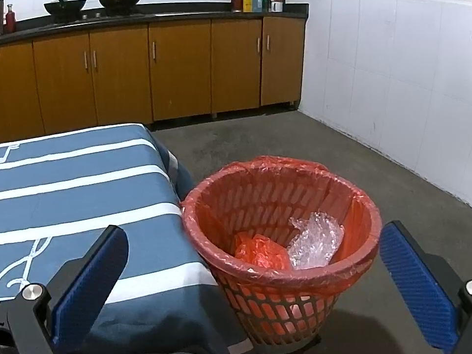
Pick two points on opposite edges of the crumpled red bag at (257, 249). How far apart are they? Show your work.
Real size ≈ 9.3 cm
Endpoints: (234, 244), (289, 258)
Apparent size = √((289 − 234)² + (258 − 244)²) = 57 px
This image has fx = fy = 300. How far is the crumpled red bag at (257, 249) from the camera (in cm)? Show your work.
Distance = focal length × real size ÷ apparent size = 300 × 9.3 ÷ 57 = 48.9 cm
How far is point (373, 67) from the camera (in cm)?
168.1
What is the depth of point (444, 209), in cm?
120.0
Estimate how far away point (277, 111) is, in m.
2.42
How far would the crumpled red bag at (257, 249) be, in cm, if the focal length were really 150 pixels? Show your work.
Distance = focal length × real size ÷ apparent size = 150 × 9.3 ÷ 57 = 24.5 cm
